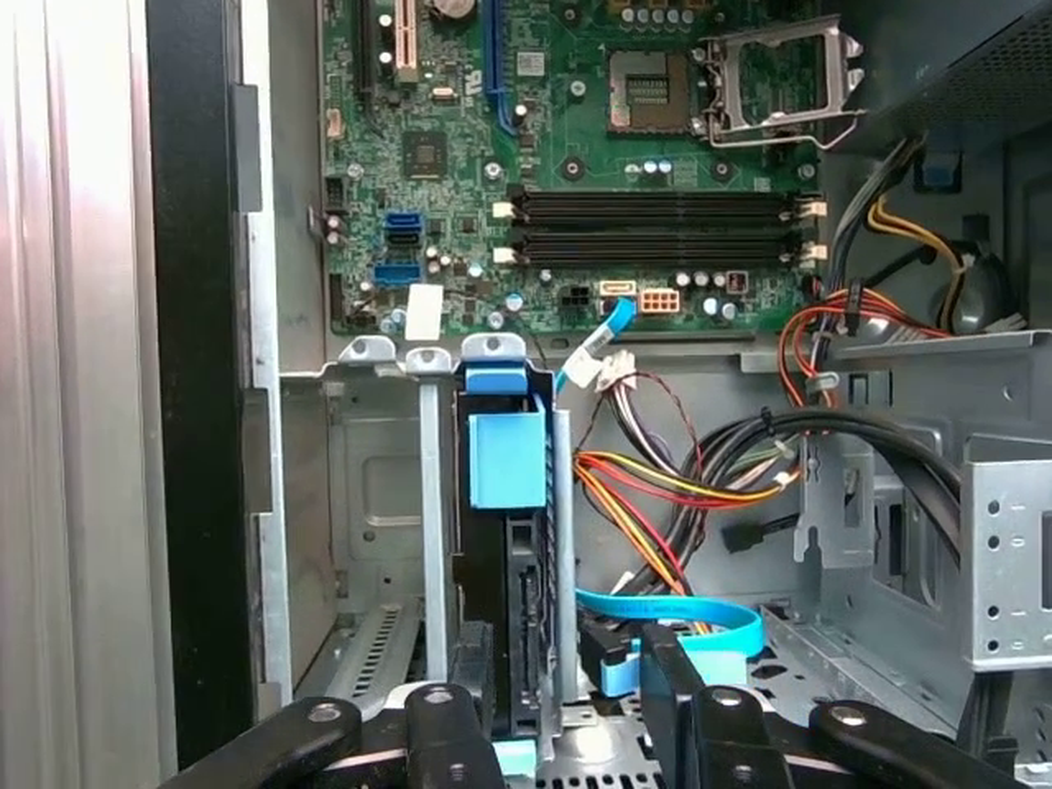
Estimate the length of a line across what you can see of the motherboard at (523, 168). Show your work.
True size ≈ 24.4 cm
Endpoints: (326, 168), (817, 168)
Apparent size = 817 − 326 = 491 px
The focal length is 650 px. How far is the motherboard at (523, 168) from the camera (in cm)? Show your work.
Distance from the camera = focal length × true size / apparent size = 650 × 24.4 / 491 = 32.3 cm
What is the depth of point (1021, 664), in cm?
18.5
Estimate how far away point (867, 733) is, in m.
0.100
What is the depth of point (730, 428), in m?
0.298
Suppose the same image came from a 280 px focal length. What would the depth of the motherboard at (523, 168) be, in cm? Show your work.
Distance from the camera = focal length × true size / apparent size = 280 × 24.4 / 491 = 13.9 cm
